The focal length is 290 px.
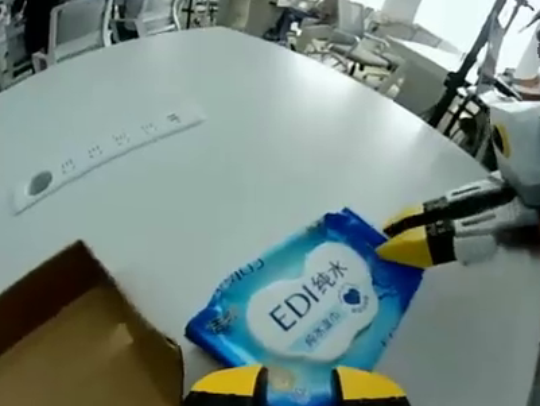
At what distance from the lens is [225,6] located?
3232 mm

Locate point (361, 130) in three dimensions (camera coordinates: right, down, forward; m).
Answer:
(0.155, -0.129, 0.467)

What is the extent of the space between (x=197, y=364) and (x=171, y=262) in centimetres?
9.3

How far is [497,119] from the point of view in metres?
0.15

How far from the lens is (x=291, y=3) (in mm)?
2949

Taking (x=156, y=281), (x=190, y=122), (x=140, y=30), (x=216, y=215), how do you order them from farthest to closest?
(x=140, y=30)
(x=190, y=122)
(x=216, y=215)
(x=156, y=281)

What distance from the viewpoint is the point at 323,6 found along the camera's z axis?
2.35 meters

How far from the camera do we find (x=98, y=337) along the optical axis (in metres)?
0.17

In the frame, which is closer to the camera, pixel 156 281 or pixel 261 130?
pixel 156 281

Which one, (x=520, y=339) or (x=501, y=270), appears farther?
(x=501, y=270)

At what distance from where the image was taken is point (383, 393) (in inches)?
2.95

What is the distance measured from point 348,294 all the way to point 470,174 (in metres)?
0.44

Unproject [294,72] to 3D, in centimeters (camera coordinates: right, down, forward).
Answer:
(4.9, -30.5, 61.3)

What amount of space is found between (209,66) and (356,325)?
57.9 cm

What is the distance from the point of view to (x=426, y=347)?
21.1cm

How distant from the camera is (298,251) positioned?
222 mm

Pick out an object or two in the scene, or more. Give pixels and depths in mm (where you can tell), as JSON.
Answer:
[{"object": "white round desk", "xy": [257, 150], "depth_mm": 371}, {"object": "blue soft wipes pack", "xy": [306, 310], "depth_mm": 188}, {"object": "open brown cardboard box", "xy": [30, 401]}]

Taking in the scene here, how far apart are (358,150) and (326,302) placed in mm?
285
